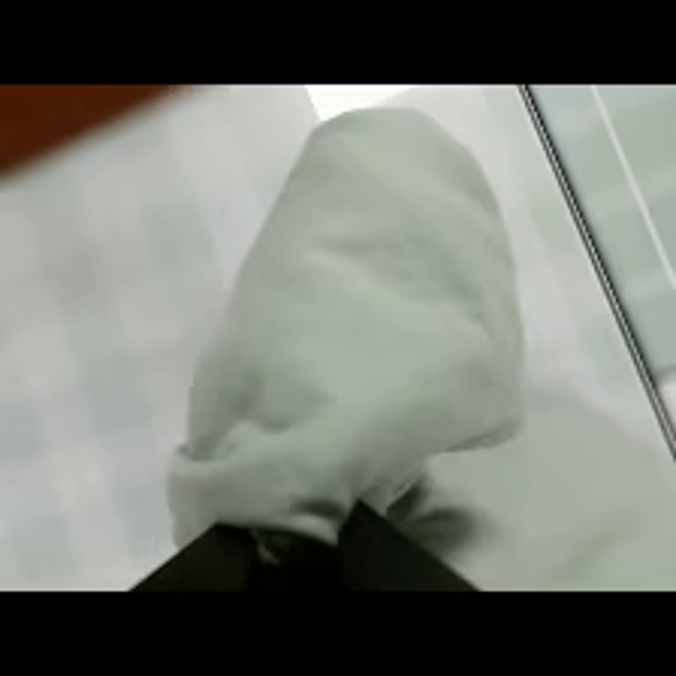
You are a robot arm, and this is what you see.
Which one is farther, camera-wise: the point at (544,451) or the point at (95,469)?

point at (95,469)

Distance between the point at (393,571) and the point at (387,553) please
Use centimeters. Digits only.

1.0

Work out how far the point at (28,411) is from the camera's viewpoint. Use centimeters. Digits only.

45.1

